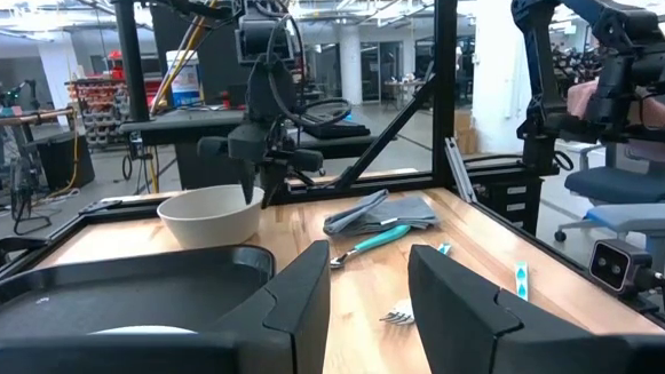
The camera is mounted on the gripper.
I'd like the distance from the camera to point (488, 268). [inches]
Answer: 18.7 in
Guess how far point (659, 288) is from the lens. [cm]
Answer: 38.1 cm
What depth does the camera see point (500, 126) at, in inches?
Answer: 158.6 in
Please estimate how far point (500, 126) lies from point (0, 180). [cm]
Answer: 506.6 cm
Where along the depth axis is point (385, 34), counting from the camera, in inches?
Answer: 173.3 in
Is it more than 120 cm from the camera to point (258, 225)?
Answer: No
